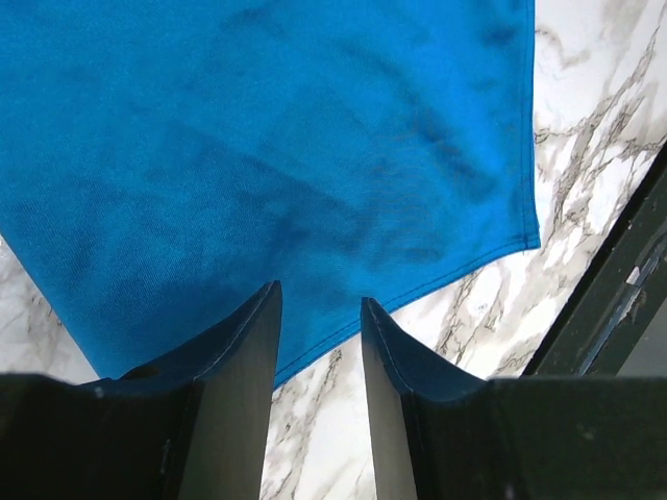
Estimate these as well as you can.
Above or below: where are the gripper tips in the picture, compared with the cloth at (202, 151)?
In the picture, the gripper tips are below the cloth at (202, 151).
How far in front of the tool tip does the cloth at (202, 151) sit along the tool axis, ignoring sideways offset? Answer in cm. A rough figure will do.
4 cm.
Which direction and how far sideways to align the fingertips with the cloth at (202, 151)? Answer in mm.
Should be 43 mm left.
